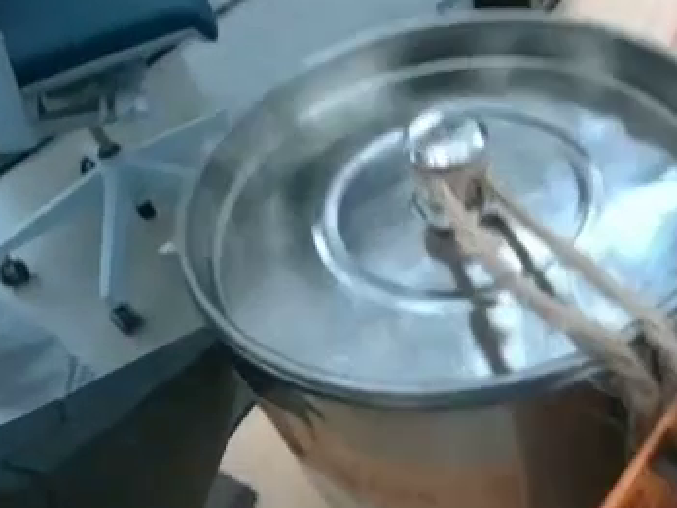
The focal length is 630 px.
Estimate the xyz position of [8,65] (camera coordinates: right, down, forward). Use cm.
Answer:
(-49.7, -28.9, 101.2)

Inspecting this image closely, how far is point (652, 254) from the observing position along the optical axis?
7.3 cm

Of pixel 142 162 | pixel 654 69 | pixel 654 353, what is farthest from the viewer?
pixel 142 162

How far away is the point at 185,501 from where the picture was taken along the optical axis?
9.1 centimetres

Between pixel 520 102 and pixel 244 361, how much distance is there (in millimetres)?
58

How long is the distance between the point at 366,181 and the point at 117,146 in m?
1.440

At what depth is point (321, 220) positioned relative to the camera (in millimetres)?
90

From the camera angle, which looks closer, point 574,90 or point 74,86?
point 574,90

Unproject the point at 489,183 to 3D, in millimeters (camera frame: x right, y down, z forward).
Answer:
(20, -9, 81)

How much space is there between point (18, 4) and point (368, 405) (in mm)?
1348

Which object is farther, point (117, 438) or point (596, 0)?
point (596, 0)

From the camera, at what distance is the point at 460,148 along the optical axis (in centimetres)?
8.2

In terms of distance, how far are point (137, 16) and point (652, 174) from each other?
114.3 cm

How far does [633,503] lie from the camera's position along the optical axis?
0.062 metres

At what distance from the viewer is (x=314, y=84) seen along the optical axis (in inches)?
4.15

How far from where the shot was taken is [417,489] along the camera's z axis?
78 mm

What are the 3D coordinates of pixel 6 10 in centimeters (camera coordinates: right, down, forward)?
(-58.6, -43.5, 118.1)

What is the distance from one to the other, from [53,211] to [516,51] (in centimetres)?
151.2

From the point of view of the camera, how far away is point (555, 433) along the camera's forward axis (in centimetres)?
6.7

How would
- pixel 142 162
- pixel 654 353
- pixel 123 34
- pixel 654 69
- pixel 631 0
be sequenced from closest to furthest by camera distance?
pixel 654 353
pixel 654 69
pixel 631 0
pixel 123 34
pixel 142 162

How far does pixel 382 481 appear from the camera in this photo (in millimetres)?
79

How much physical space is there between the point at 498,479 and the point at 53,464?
0.155 feet

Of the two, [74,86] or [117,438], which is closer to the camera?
[117,438]
